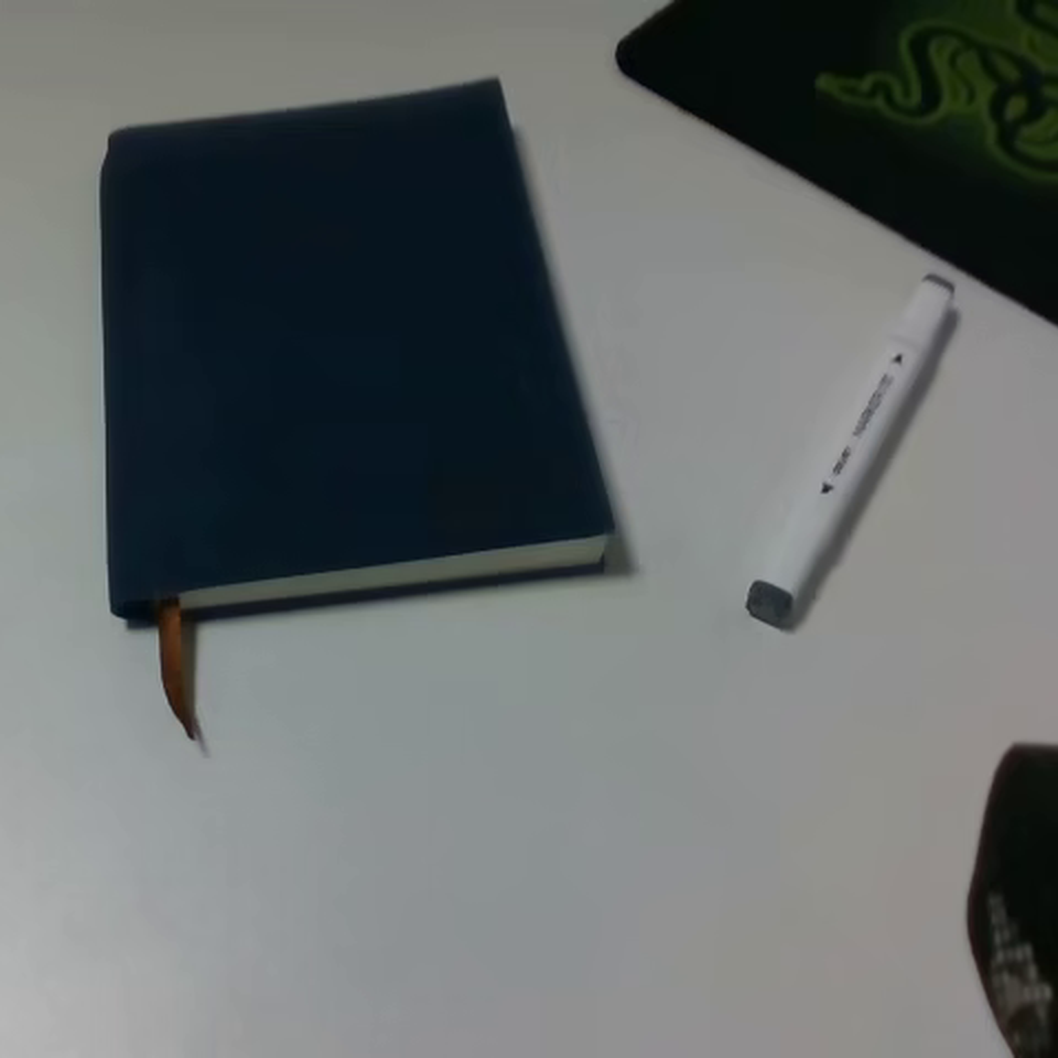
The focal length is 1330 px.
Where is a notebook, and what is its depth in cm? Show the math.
Location: (325, 355)
Edges: (105, 448), (562, 329)
Apparent size = sqrt((562 - 105)**2 + (448 - 329)**2) = 472 px
True size ~ 15.8 cm
Distance from the camera = focal length * true size / apparent size = 1330 * 15.8 / 472 = 44.5 cm
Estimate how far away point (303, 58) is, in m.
0.57
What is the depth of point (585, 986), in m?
0.35
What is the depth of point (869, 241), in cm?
50.1
